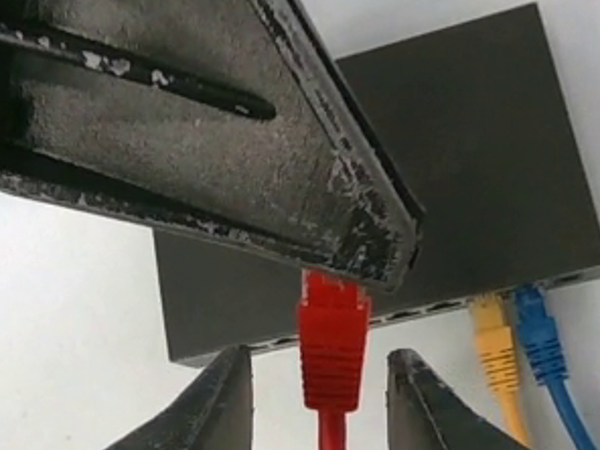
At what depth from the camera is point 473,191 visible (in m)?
0.274

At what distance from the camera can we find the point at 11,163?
5.21 inches

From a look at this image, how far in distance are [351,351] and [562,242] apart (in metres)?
0.141

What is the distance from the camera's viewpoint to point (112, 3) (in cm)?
13.3

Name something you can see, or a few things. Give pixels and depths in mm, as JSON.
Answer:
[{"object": "blue plug", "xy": [538, 335], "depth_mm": 263}, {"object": "yellow plug", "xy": [493, 345], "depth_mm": 267}]

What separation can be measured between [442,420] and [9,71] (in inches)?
3.61

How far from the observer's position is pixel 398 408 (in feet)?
0.388

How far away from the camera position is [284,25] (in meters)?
0.129

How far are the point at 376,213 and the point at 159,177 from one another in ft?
0.124

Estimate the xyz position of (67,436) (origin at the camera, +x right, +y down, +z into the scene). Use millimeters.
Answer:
(-94, 86, 319)

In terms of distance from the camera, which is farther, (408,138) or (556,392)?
(408,138)

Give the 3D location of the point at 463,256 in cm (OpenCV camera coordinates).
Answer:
(5.6, 1.1, 26.9)

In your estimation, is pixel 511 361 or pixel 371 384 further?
pixel 371 384

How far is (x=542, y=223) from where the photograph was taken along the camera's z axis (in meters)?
0.264

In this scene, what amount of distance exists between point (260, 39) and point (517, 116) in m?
0.167

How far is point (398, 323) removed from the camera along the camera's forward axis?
290mm

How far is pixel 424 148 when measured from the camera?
28.4 centimetres

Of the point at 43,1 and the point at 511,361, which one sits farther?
the point at 511,361
